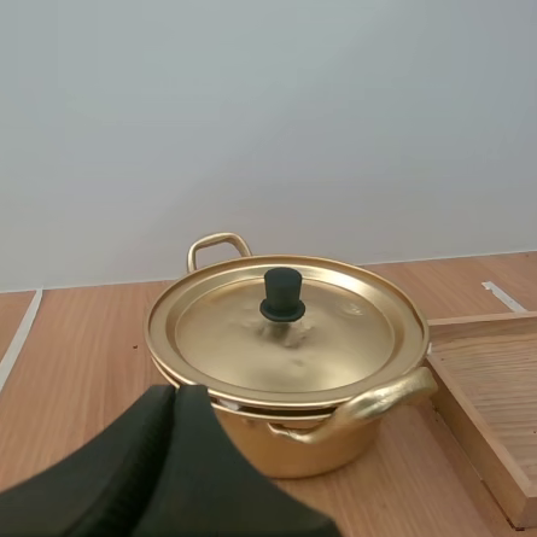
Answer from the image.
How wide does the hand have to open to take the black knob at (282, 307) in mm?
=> 20
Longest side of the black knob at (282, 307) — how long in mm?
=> 33
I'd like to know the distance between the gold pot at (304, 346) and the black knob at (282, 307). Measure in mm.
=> 30
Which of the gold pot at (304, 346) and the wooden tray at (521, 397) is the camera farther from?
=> wooden tray
